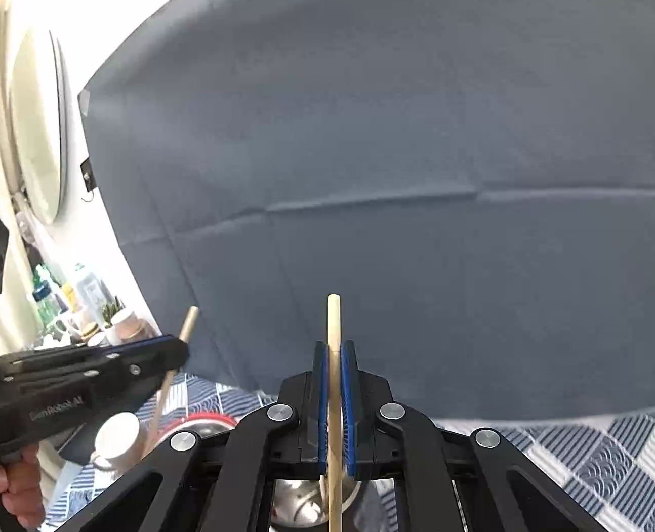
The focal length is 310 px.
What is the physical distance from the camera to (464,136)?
21.4 cm

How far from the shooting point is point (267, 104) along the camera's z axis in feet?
0.873

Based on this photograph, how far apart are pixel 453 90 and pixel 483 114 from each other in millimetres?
30

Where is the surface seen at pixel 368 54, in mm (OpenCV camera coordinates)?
(34, -175, 213)

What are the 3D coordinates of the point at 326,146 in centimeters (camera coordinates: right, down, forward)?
(-0.1, -10.7, 26.4)

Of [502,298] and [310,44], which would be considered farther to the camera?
[502,298]

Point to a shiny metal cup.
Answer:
(298, 499)

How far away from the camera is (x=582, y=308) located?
22.5cm

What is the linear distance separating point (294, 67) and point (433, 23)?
129 millimetres

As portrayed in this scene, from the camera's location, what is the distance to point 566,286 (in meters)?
0.225

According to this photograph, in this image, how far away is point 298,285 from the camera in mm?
349

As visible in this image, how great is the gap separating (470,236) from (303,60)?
21.4cm

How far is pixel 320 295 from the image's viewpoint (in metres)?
0.345

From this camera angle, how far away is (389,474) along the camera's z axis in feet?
0.211

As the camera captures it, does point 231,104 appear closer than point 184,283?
Yes

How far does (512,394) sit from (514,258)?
184mm

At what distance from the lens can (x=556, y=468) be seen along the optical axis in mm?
241

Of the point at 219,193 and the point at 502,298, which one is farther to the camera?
the point at 219,193
